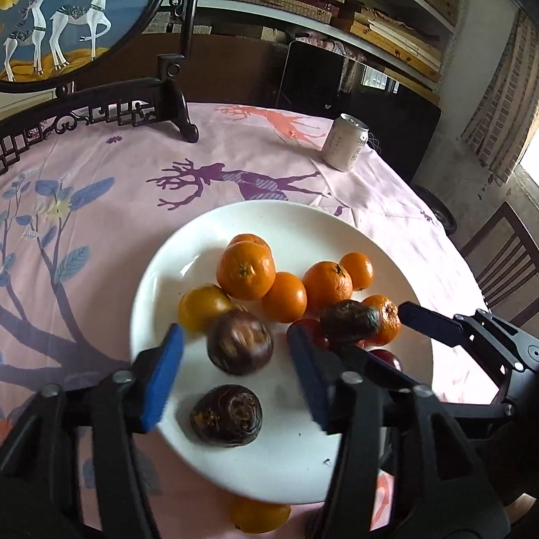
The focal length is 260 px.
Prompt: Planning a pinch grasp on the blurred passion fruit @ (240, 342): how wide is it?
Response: roughly 44 mm

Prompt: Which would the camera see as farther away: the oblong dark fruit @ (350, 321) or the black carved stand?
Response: the black carved stand

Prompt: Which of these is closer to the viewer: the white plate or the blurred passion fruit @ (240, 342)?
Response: the blurred passion fruit

